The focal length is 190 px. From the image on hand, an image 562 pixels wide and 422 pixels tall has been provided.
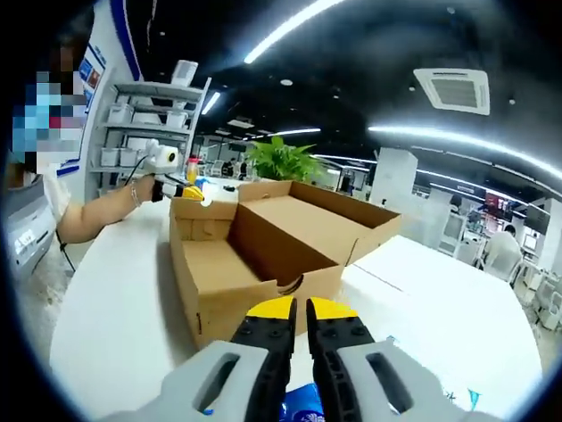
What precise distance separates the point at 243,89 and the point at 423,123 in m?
3.786

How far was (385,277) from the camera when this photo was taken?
0.373 m

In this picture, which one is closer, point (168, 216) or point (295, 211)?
point (295, 211)

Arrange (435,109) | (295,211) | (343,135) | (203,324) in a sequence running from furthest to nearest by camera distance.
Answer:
(343,135)
(435,109)
(295,211)
(203,324)

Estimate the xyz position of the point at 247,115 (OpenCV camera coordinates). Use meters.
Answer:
(-1.006, -2.764, 4.901)

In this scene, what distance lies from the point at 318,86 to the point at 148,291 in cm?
362.6

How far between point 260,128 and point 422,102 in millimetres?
4556

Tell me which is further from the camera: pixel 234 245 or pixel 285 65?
pixel 285 65

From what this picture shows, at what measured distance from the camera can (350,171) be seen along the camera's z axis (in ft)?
16.734

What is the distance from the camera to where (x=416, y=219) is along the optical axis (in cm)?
93.4

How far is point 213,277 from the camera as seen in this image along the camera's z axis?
0.879 feet

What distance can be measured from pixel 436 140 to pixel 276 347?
15.976 ft

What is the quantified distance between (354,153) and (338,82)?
285.8cm

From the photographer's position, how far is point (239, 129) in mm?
5188

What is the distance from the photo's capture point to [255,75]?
2.839m

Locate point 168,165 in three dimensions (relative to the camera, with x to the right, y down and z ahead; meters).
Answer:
(-0.268, -0.107, 0.377)

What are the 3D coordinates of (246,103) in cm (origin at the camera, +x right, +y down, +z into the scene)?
(-90.8, -272.3, 413.9)

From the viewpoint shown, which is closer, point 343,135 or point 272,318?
point 272,318

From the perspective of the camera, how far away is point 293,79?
279.5cm

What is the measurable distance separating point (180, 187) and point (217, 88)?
14.224 ft

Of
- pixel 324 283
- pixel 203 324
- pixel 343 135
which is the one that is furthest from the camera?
pixel 343 135

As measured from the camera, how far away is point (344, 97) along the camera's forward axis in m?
2.932

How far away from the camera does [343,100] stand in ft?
10.014
